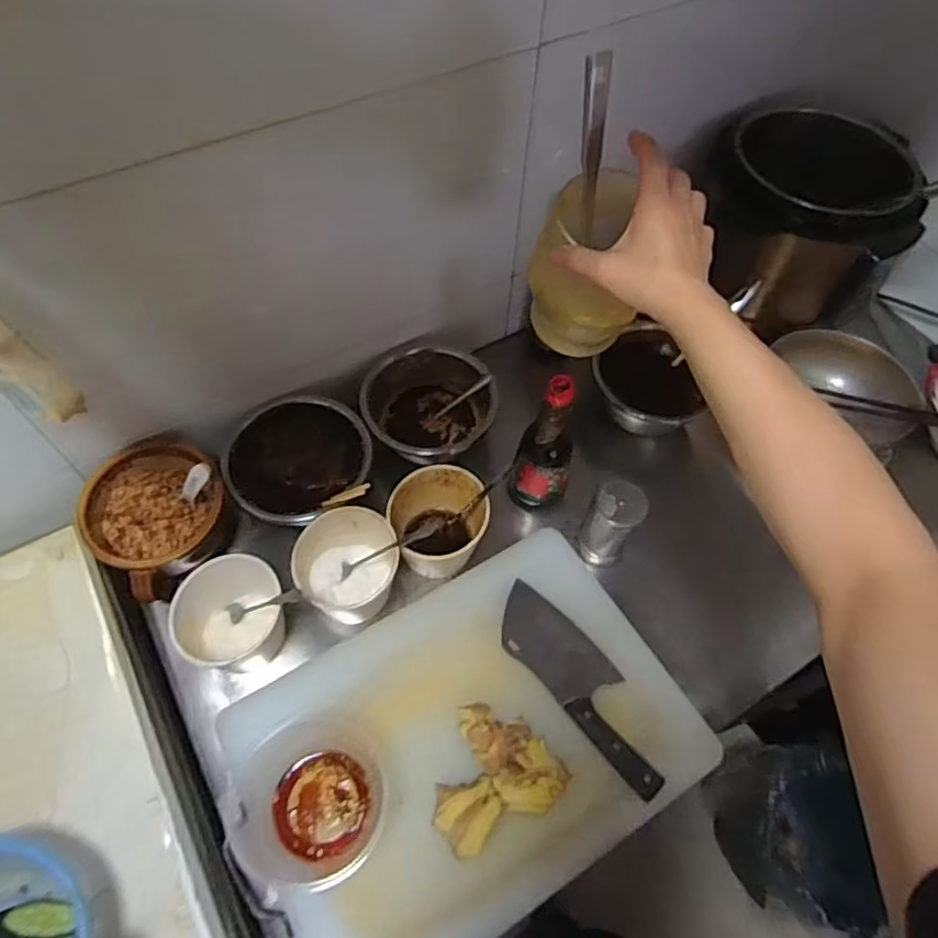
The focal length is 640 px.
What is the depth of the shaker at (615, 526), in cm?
76.7
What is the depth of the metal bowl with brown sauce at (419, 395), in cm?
84.8
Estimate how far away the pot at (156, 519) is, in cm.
73.6
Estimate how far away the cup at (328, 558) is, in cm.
74.2
